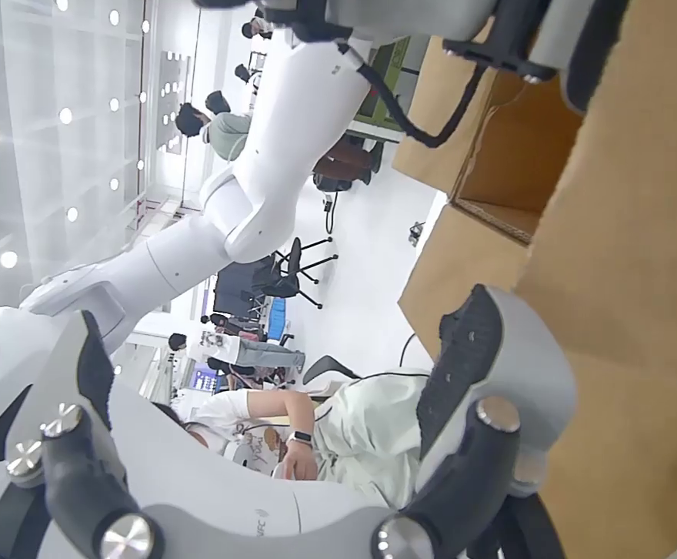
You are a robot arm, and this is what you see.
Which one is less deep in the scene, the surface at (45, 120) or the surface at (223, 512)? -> The surface at (223, 512).
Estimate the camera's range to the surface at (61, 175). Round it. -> About 184 in.
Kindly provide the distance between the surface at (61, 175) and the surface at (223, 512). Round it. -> About 239 in.
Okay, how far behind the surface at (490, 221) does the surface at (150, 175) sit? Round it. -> About 243 in.
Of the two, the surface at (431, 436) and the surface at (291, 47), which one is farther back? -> The surface at (291, 47).
